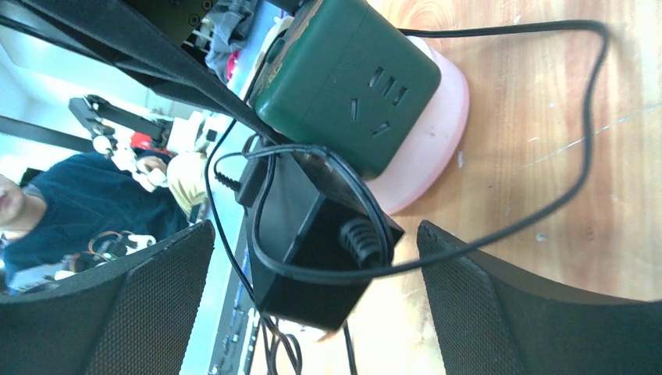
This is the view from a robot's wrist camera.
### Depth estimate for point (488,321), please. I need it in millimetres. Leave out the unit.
83

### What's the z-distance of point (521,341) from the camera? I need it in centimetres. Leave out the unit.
6.9

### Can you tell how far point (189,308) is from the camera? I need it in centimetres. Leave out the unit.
12.4

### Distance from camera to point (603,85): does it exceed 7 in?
No.

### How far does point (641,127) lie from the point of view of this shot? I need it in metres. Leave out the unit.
0.106

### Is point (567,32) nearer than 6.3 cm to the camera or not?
No.

